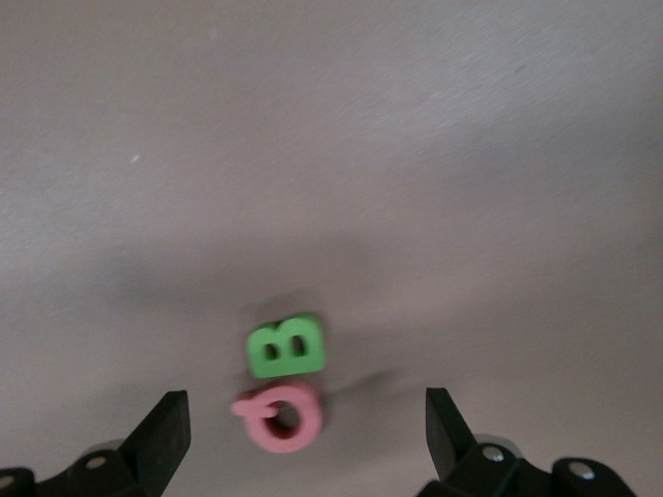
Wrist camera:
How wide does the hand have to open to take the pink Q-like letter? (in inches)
1.3 in
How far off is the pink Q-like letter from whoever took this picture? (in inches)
6.9 in
